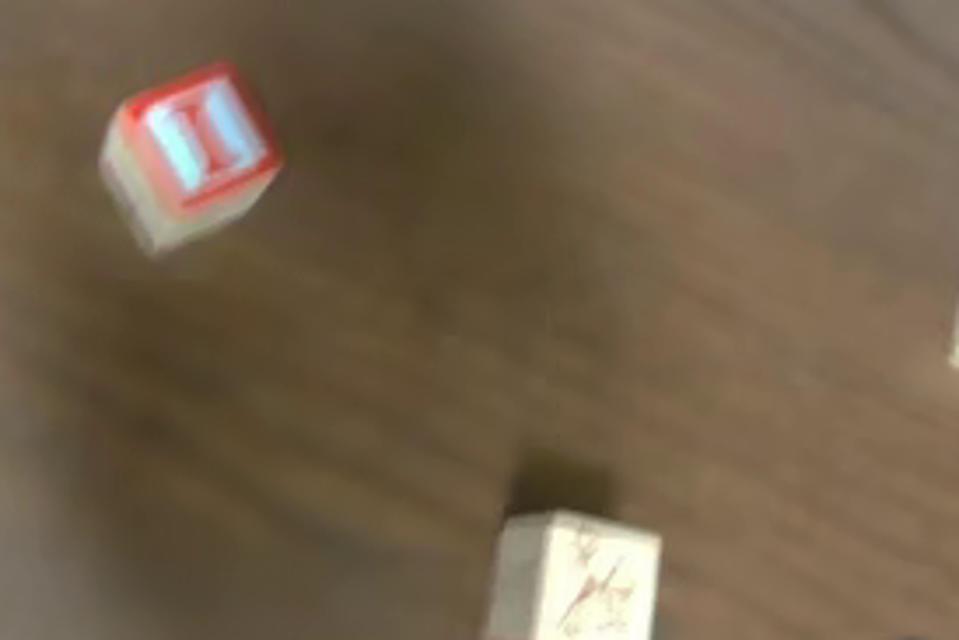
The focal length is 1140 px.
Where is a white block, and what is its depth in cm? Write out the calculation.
Position in the image: (575, 561)
Opposite edges: (493, 576), (652, 604)
Size in the image = √((652 - 493)² + (604 - 576)²) = 161 px
Real size ≈ 3.8 cm
Depth = focal length · real size / size in the image = 1140 · 3.8 / 161 = 26.9 cm
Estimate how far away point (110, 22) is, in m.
0.299
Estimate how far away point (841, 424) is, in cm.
33.9
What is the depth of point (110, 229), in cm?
28.5
